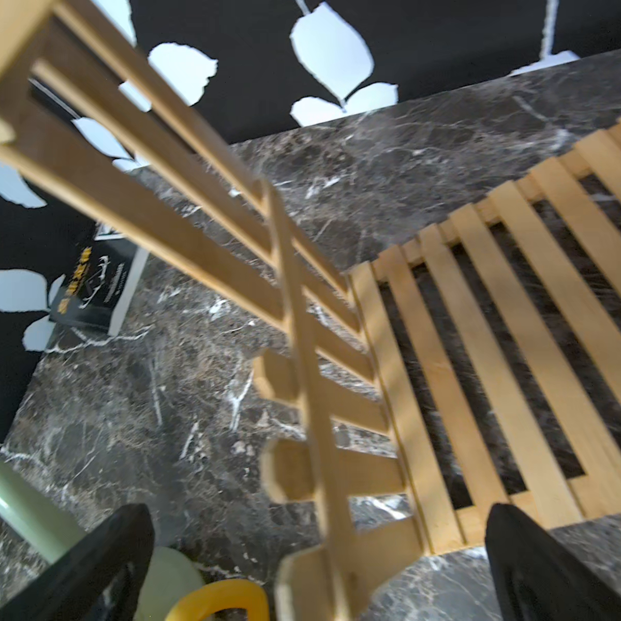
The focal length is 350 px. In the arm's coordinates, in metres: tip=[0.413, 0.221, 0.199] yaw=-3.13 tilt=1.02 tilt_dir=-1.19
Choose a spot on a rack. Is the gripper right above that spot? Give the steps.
Rack: pixel (573, 323)
Spot straight below the gripper: (445, 508)
Offset right in the image ≈ 0.094 m
Offset up in the image ≈ 0.099 m
Image right, in the arm's axes = (cos(yaw), sin(yaw)) = (cos(-3.13), sin(-3.13)) = (-1.000, -0.012)
Image up, in the arm's axes = (-sin(yaw), cos(yaw)) = (0.012, -1.000)
Move = offset right · image right + offset up · image up = 0.094 · (-1.000, -0.012) + 0.099 · (0.012, -1.000) = (-0.093, -0.100) m
Target = tip + move = (0.413, 0.221) + (-0.093, -0.100) = (0.320, 0.121) m
Distance to move = √((-0.093)² + (-0.100)²) = 0.137 m
Lined up (within 0.02 m)? 0.137 ≥ 0.02, so no
